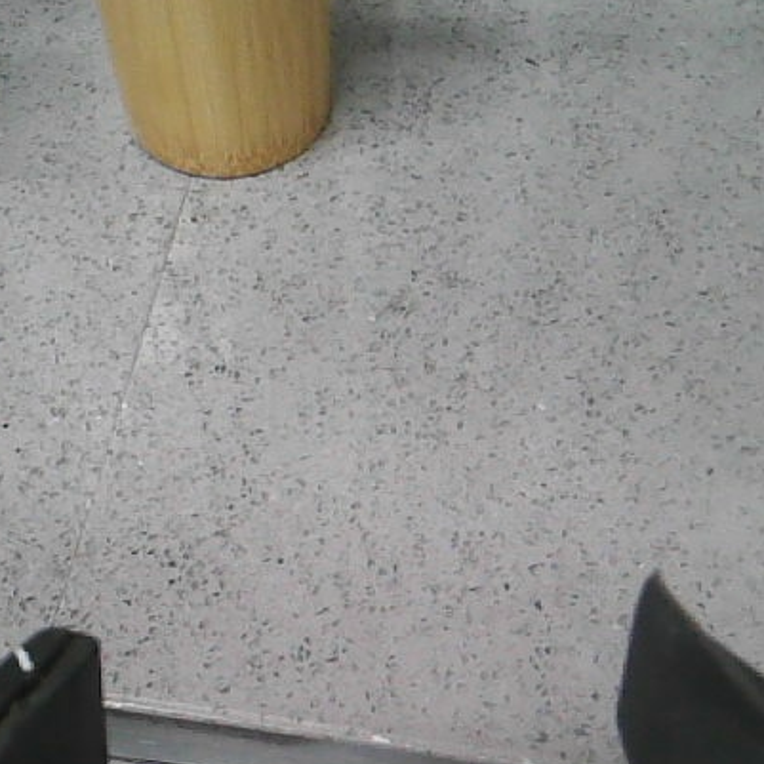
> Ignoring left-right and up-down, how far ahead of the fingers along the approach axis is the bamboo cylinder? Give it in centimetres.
approx. 23.6 centimeters
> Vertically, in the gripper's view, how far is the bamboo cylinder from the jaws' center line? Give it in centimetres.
7.1 centimeters up
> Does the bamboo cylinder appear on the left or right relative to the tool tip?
left
